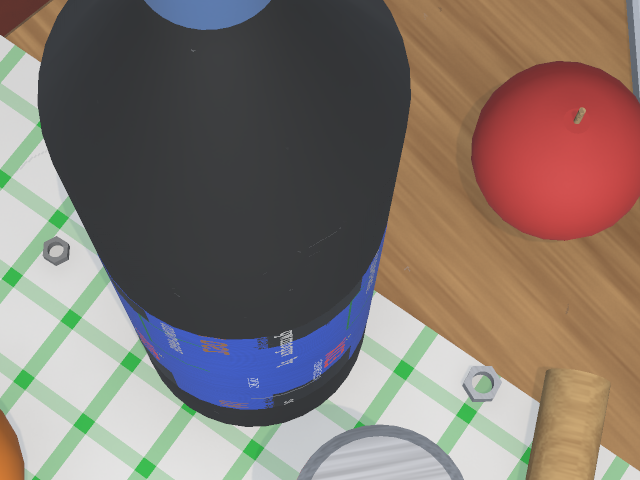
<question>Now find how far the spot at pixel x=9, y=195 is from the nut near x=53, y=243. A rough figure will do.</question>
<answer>29 mm.</answer>
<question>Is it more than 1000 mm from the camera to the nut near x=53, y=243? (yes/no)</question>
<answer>No.</answer>
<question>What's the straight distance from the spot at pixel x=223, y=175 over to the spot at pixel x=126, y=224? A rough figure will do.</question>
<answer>31 mm.</answer>
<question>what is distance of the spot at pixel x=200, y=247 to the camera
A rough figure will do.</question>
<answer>314 mm.</answer>
